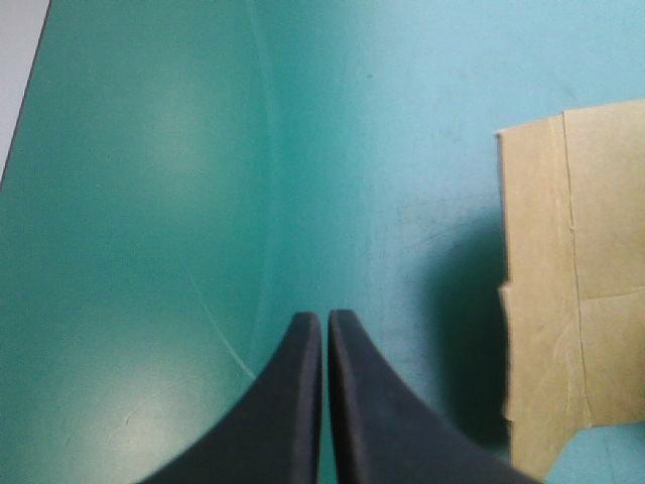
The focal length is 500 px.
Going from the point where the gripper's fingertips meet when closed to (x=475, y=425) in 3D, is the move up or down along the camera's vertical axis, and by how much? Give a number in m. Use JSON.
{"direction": "down", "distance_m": 0.090}

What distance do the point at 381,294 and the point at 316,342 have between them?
22.6cm

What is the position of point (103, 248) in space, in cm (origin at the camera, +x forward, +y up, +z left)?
(34.6, -2.1, 14.9)

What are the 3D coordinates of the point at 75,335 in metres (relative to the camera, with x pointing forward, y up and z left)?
(0.329, -0.077, 0.159)

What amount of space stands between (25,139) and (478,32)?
349 millimetres

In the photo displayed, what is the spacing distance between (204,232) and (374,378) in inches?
10.80

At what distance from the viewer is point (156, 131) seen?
1.222 ft

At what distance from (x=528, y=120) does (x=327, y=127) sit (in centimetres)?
14.1

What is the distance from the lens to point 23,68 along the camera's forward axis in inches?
15.73

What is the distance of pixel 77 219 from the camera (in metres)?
0.35

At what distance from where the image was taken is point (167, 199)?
0.35m

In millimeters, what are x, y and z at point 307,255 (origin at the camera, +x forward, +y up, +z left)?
(333, -26, 7)

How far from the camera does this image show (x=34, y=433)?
311 millimetres

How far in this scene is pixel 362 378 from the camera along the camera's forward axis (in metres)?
0.09

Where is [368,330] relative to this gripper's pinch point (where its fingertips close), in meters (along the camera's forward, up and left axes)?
(0.195, -0.040, -0.030)

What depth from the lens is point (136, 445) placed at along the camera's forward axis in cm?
30.4

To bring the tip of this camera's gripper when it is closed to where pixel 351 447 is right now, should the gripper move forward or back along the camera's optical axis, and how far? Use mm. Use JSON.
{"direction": "back", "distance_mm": 51}

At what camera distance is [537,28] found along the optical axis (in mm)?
373

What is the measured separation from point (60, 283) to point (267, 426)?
317 mm

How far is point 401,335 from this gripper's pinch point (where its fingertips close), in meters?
0.20

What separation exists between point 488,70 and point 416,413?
0.34 meters

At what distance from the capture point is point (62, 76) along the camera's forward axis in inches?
15.52
